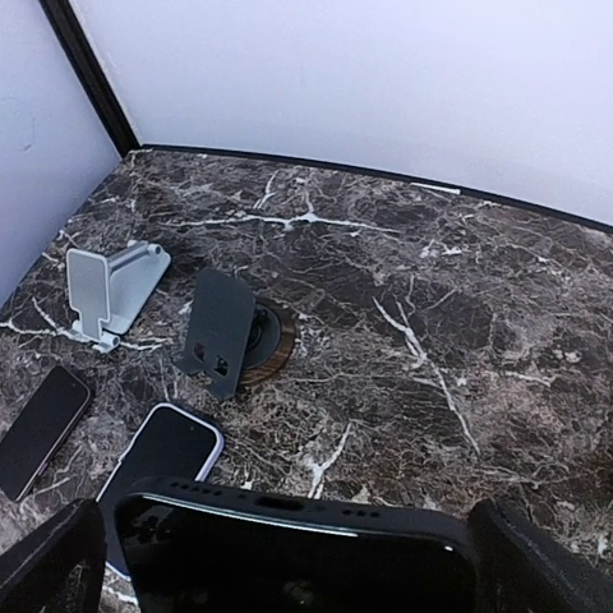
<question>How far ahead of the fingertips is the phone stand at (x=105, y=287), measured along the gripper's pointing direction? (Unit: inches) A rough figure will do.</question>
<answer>12 in.</answer>
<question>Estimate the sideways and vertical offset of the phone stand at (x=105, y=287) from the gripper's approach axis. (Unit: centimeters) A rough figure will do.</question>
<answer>Left by 18 cm / down by 7 cm.</answer>
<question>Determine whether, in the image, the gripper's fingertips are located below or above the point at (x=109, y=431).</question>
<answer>Below.</answer>
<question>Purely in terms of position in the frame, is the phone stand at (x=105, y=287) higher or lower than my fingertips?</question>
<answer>Higher.</answer>
